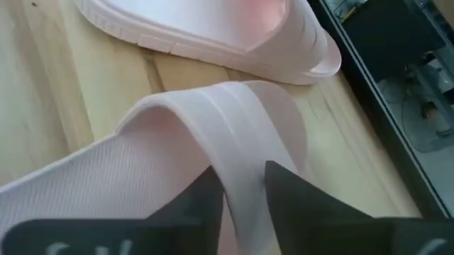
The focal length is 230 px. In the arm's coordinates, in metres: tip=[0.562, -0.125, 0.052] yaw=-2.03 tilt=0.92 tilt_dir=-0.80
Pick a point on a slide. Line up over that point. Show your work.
Slide: at (234, 142)
Spot straight below the gripper: (247, 167)
Offset right in the picture ≈ -0.011 m
Offset up in the picture ≈ 0.007 m
Picture right, in the arm's axes = (cos(yaw), sin(yaw)) = (cos(-2.03), sin(-2.03)) = (-0.443, -0.896)
Picture up, in the arm's axes = (-sin(yaw), cos(yaw)) = (0.896, -0.443)
Move = offset right × picture right + offset up × picture up = -0.011 × (-0.443, -0.896) + 0.007 × (0.896, -0.443) = (0.011, 0.007) m
Goal = tip + move = (0.562, -0.125) + (0.011, 0.007) = (0.573, -0.118) m
Distance to move = √(0.011² + 0.007²) = 0.013 m
Lined up before moving (within 0.02 m)? 0.013 < 0.02, so yes
